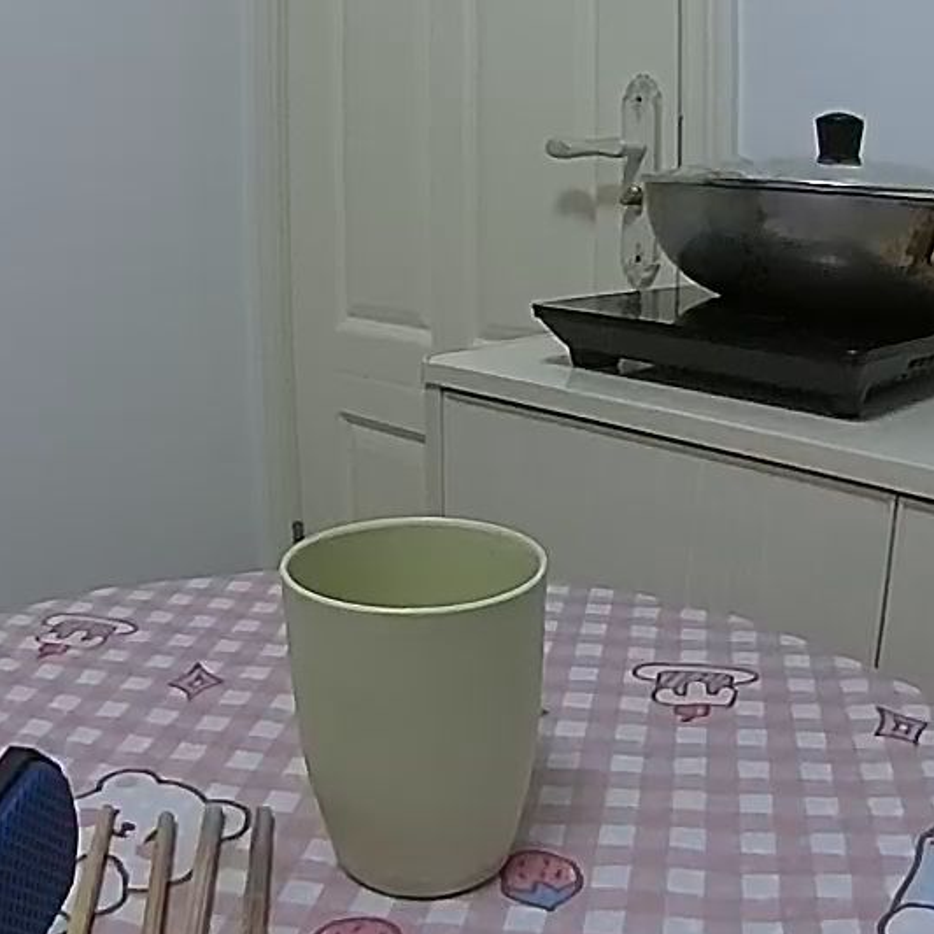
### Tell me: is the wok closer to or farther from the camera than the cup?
farther

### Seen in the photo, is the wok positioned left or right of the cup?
right

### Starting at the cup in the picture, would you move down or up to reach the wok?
up

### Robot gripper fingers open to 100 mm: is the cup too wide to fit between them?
no

